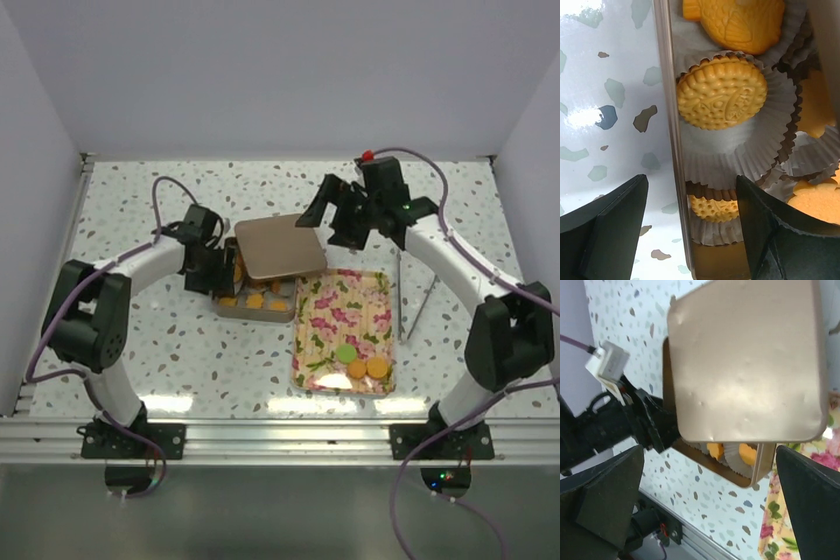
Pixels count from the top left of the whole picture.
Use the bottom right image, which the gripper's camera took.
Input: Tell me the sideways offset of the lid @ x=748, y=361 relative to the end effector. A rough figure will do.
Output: Right by 4 cm
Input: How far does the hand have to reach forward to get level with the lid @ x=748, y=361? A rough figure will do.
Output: 12 cm
